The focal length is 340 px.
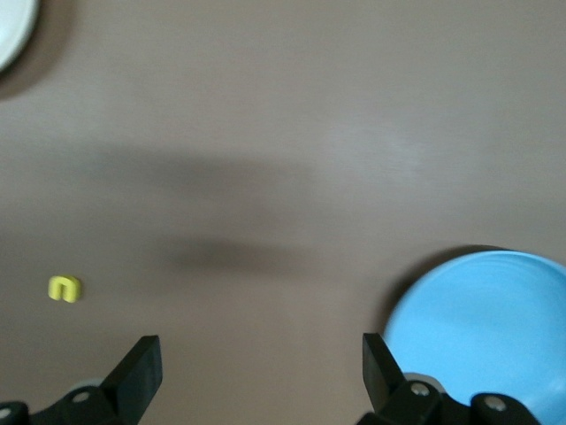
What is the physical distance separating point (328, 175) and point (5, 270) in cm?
33.1

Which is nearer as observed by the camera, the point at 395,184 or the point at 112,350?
the point at 395,184

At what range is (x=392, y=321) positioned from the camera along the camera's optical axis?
0.310 m

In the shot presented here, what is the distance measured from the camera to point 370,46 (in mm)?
296

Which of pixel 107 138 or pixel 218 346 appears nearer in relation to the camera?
pixel 107 138

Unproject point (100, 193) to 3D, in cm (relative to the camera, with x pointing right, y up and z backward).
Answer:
(-17.5, 1.9, -32.3)

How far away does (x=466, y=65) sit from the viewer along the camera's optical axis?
0.296m

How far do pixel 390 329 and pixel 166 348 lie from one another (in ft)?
0.723

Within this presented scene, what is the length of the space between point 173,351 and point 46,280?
5.71 inches

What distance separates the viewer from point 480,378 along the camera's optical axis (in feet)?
1.096

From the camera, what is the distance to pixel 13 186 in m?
0.324

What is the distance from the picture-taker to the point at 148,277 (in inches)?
13.13

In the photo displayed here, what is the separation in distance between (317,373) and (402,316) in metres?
0.105

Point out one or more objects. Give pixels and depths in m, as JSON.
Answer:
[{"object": "blue plate", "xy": [482, 328], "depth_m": 0.327}]

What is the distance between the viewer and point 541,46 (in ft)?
0.958

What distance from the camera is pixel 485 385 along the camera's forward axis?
0.335m

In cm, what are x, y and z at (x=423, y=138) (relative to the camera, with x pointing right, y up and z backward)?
(12.4, 6.8, -30.7)
